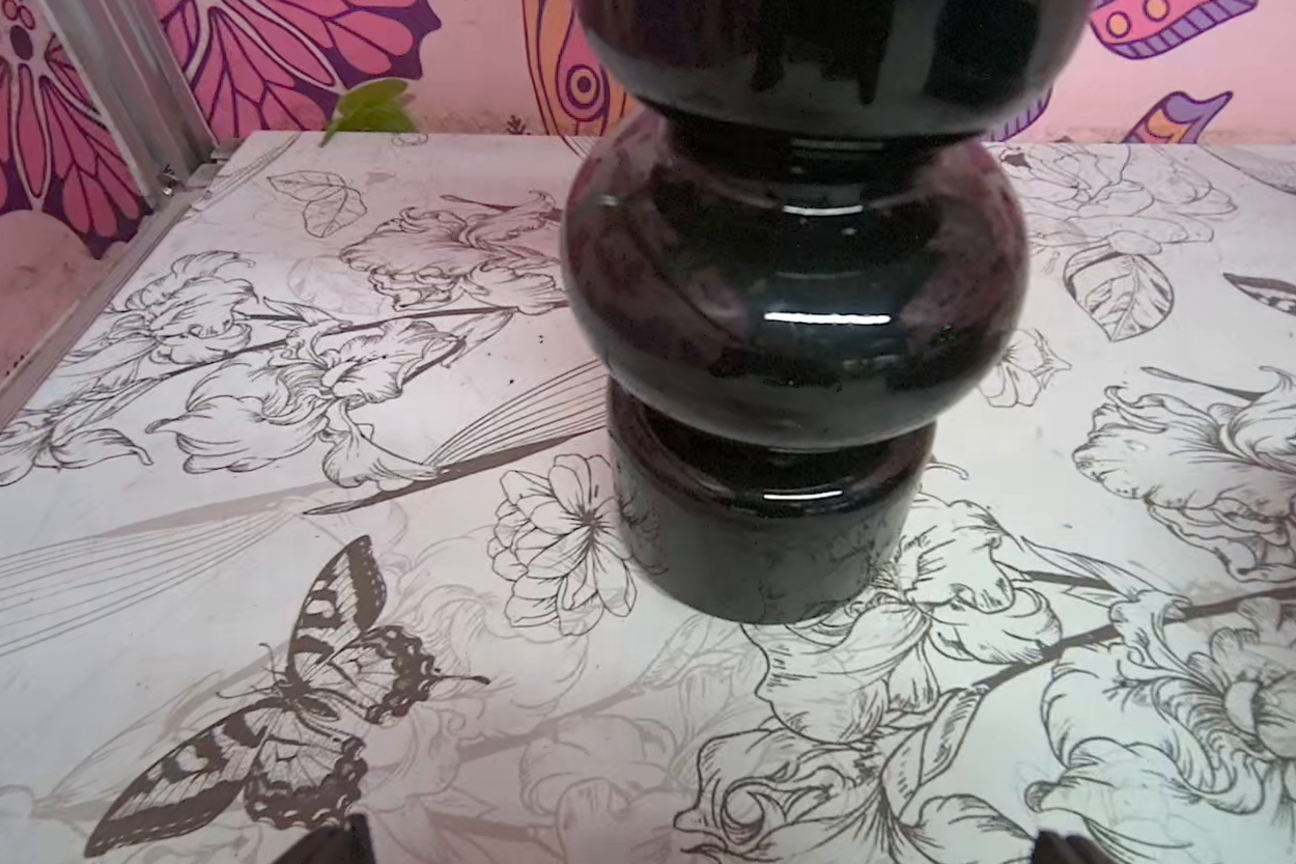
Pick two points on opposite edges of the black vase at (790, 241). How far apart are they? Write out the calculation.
True size: about 9.0 cm
Edge pixels: (564, 240), (1024, 243)
Size in pixels = sqrt((1024 - 564)^2 + (243 - 240)^2) = 460 px
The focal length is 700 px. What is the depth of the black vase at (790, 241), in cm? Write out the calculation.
Depth = focal length * true size / size in pixels = 700 * 9.0 / 460 = 13.7 cm
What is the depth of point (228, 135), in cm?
37.7
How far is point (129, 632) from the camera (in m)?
0.185
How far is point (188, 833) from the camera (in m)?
0.156
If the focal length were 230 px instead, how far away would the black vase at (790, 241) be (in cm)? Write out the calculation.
Depth = focal length * true size / size in pixels = 230 * 9.0 / 460 = 4.5 cm
